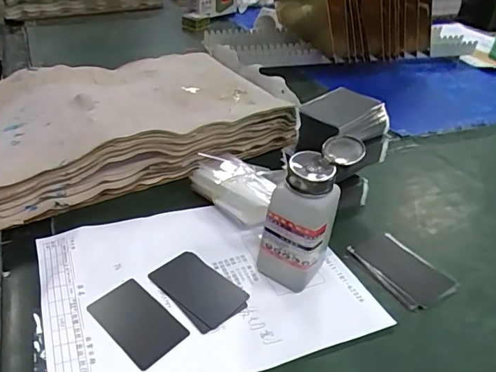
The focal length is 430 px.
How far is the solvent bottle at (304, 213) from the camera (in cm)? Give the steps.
Edges: (338, 135), (281, 285)
Actual span ≈ 15.0 cm
Apparent span = √((338 - 281)² + (285 - 135)²) = 160 px
Distance from the camera = focal length × actual span / apparent span = 430 × 15.0 / 160 = 40.3 cm
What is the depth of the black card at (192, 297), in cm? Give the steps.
Edges: (171, 259), (229, 318)
Actual span ≈ 8.1 cm
Apparent span = √((229 - 171)² + (318 - 259)²) = 83 px
Distance from the camera = focal length × actual span / apparent span = 430 × 8.1 / 83 = 42.0 cm
